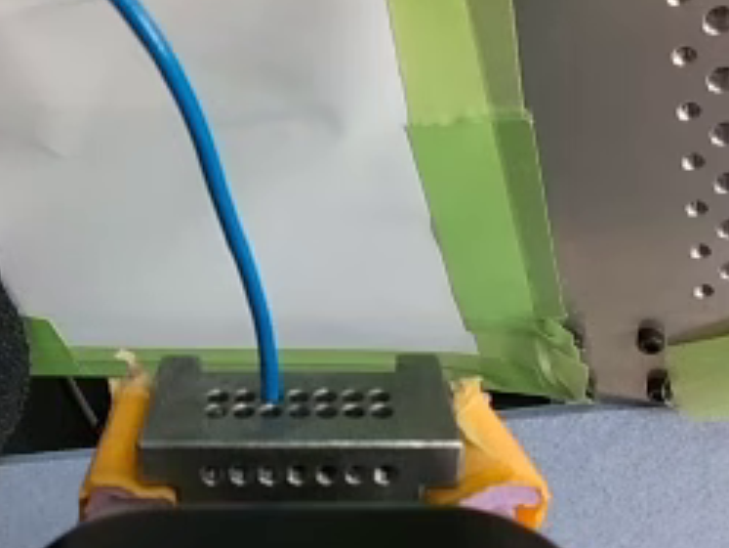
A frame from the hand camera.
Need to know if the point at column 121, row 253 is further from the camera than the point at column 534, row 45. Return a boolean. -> true
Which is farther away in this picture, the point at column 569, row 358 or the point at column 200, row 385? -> the point at column 569, row 358
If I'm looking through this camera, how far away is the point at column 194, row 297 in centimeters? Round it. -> 43 centimeters
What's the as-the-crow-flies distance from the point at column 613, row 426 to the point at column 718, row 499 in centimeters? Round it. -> 6 centimeters
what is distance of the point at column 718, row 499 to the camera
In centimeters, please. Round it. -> 42 centimeters
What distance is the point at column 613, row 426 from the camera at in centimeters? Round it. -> 40 centimeters
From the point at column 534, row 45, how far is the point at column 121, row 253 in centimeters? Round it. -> 23 centimeters
